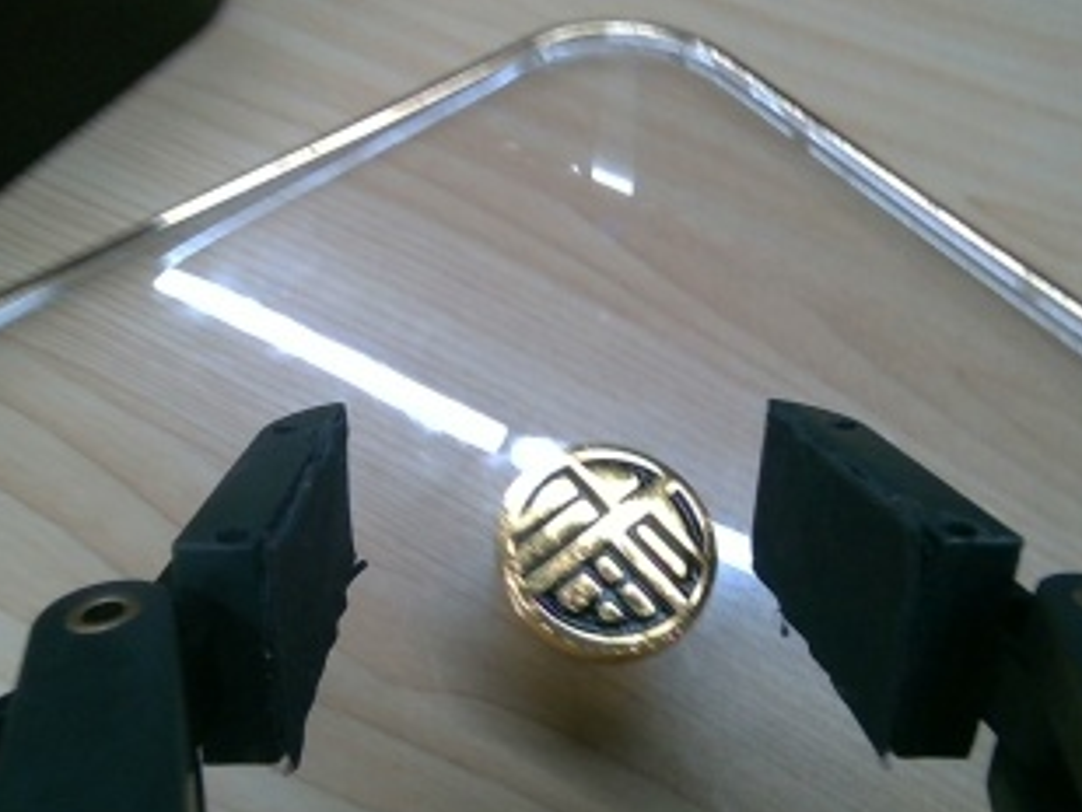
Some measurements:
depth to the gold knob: 0.135 meters
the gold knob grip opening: 0.038 meters
